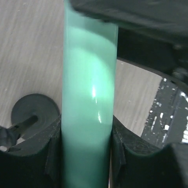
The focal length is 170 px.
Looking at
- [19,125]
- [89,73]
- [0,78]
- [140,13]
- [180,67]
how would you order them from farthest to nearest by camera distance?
[0,78] → [19,125] → [180,67] → [89,73] → [140,13]

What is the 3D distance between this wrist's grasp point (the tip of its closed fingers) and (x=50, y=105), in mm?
253

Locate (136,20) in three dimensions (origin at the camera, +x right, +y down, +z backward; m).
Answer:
(0.017, -0.030, -0.069)

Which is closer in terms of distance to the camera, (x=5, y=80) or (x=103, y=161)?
(x=103, y=161)

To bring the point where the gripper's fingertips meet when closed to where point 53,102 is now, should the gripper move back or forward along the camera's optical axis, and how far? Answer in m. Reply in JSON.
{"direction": "forward", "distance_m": 0.240}

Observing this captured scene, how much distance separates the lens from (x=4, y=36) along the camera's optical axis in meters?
0.379

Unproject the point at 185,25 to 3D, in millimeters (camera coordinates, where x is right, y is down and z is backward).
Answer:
(35, -27, -66)

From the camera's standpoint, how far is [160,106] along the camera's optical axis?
42.7cm

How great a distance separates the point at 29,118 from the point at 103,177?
28.2 centimetres

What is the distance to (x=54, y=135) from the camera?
0.092 m

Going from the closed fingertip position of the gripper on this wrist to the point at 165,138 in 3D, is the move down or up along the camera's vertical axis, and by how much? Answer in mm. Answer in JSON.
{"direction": "down", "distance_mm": 93}

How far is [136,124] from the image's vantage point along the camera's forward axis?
424mm

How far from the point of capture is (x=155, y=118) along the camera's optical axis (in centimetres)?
42.6

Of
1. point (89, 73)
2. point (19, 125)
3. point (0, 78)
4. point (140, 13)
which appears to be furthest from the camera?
point (0, 78)

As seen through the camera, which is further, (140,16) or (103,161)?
(103,161)

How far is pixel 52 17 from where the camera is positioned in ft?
1.285

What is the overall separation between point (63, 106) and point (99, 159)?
38mm

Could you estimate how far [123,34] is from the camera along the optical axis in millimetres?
130

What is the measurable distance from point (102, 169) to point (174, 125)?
1.271 feet

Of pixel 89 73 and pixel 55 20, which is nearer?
pixel 89 73

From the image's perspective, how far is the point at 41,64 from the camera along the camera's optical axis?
15.44 inches

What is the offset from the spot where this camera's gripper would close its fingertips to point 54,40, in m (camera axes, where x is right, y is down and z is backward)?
(-0.086, -0.144, -0.245)

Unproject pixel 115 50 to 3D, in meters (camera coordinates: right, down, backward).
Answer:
(0.013, -0.026, -0.099)

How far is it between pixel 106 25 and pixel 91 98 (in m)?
0.041

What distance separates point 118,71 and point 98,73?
0.331 metres

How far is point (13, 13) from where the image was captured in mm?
381
